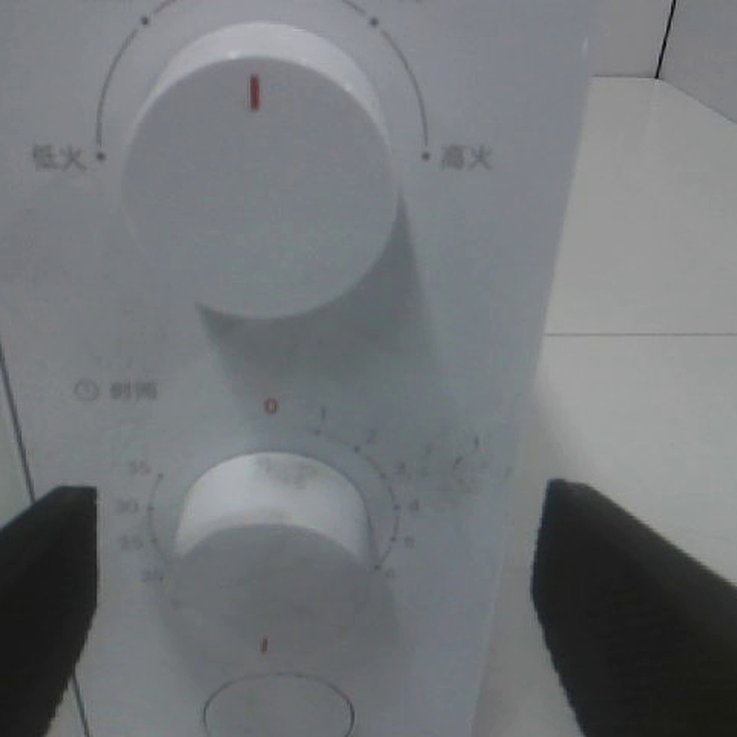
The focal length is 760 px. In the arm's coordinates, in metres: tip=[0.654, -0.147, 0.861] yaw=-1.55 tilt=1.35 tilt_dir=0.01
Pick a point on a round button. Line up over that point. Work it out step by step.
Round button: at (275, 711)
Going straight down, the gripper lands at: (310, 670)
Error right in the image ~ -0.006 m
Error up in the image ~ 0.018 m (measured in the arm's xy plane; from this camera angle, the point appears below the landing spot)
Image right, in the arm's axes = (cos(yaw), sin(yaw)) = (cos(-1.55), sin(-1.55)) = (0.021, -1.000)
Image up, in the arm's axes = (-sin(yaw), cos(yaw)) = (1.000, 0.021)
Move = error right * image right + error up * image up = -0.006 * (0.021, -1.000) + 0.018 * (1.000, 0.021) = (0.018, 0.006) m
Target = tip + move = (0.654, -0.147) + (0.018, 0.006) = (0.672, -0.141) m
Length of the move = sqrt(0.018**2 + 0.006**2) = 0.019 m
Lined up to begin with (within 0.02 m)? 0.019 < 0.02, so yes
